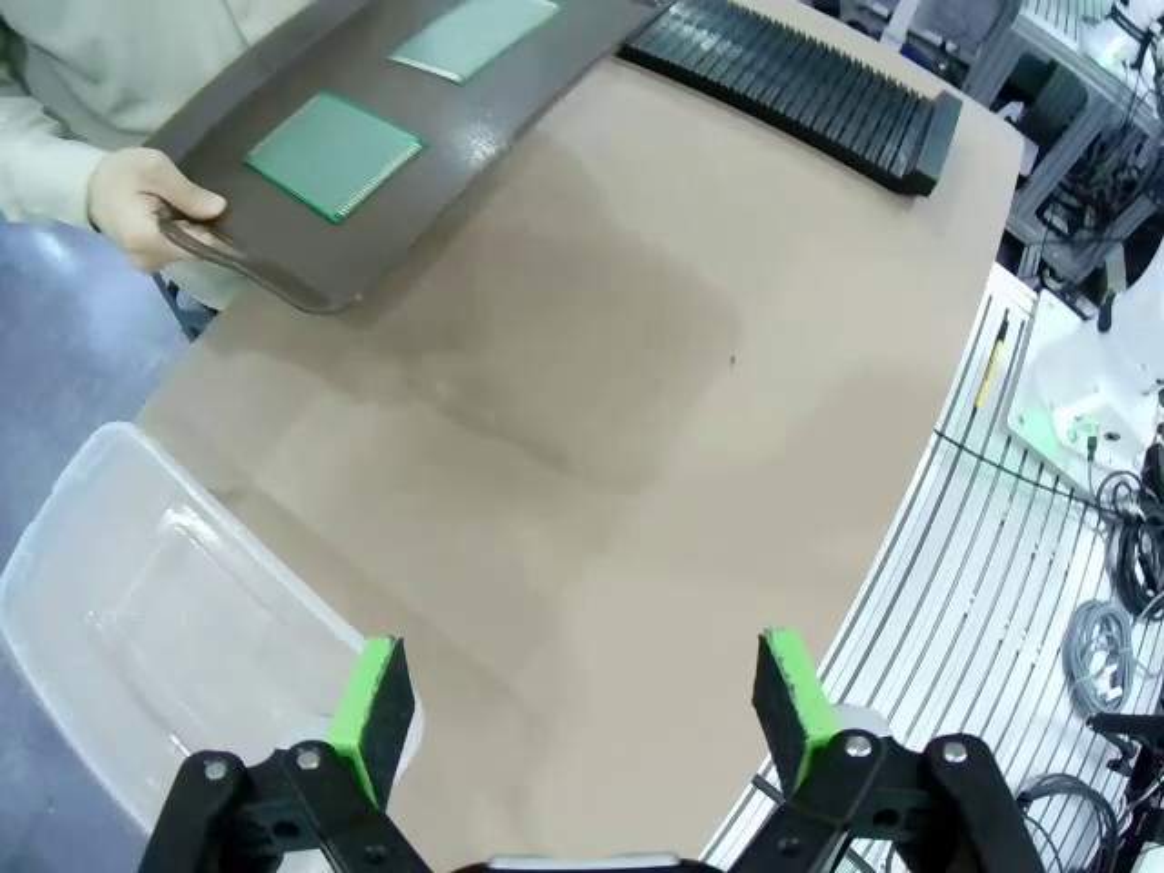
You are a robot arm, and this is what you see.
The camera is 18.9in above the tabletop.
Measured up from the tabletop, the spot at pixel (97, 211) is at 7.9in.
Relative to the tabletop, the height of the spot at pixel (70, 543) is 2.4in.
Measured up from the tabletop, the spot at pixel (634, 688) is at 0.0in.
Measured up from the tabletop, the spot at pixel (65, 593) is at 1.5in.
